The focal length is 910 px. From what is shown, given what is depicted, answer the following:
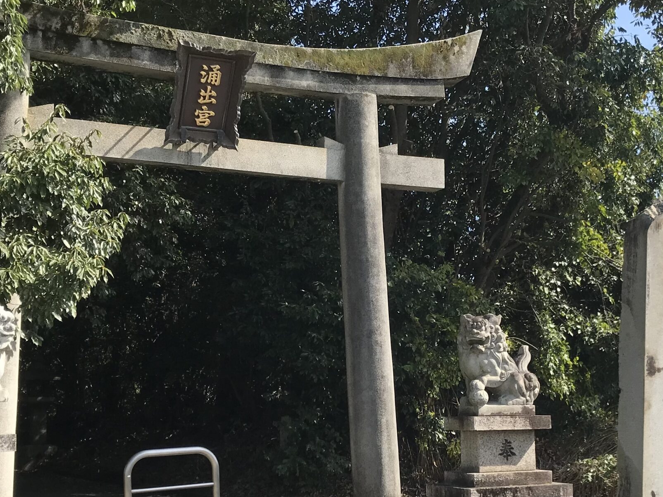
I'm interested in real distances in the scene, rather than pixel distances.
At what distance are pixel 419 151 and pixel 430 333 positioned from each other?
3.13m

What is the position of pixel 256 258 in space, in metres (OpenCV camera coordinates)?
(-0.97, 0.14, 11.88)

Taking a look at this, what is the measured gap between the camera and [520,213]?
1256 centimetres

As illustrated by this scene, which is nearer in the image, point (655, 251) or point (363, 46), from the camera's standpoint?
point (655, 251)

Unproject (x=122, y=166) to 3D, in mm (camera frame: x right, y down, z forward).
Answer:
(-2407, -947, 10615)

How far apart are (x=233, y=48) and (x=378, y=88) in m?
1.55

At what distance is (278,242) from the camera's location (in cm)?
1177

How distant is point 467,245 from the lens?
1313cm

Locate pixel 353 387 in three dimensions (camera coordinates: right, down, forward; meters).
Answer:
(0.21, 1.33, 8.65)

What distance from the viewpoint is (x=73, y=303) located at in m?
6.93

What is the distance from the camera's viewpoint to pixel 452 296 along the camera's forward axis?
11.2m

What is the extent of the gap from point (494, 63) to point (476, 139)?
4.69 ft

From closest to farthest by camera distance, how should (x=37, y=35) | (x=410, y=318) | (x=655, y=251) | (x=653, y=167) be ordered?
(x=655, y=251) → (x=37, y=35) → (x=410, y=318) → (x=653, y=167)

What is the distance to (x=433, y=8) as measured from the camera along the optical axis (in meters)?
12.2

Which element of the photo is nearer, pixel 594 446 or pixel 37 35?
pixel 37 35

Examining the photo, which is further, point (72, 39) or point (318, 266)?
point (318, 266)

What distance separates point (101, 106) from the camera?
11.4 metres

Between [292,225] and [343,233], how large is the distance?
3.03 metres

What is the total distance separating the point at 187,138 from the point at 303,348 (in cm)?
381

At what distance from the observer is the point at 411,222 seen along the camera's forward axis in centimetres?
1295

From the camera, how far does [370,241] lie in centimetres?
879

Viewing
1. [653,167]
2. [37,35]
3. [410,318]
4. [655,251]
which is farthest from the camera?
[653,167]

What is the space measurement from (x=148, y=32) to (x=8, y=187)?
215 cm
